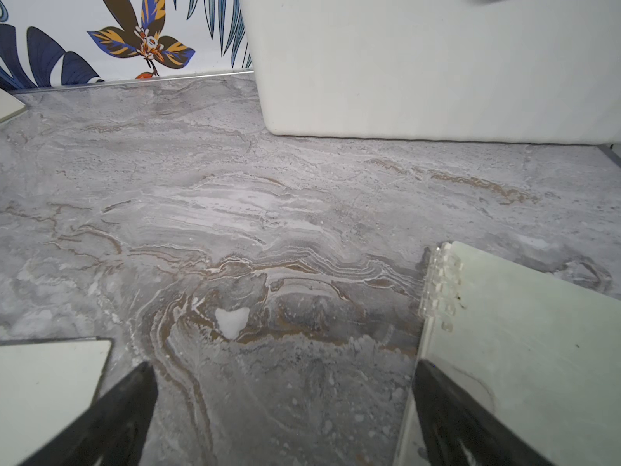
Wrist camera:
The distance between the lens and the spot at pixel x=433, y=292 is 169 millimeters.
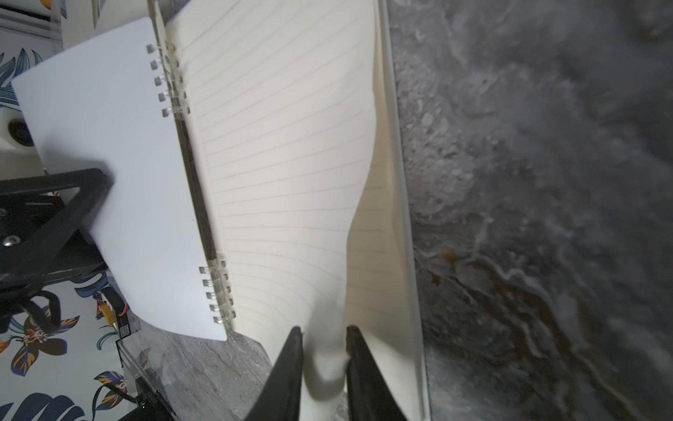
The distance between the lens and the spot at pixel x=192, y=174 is 165 millimeters.
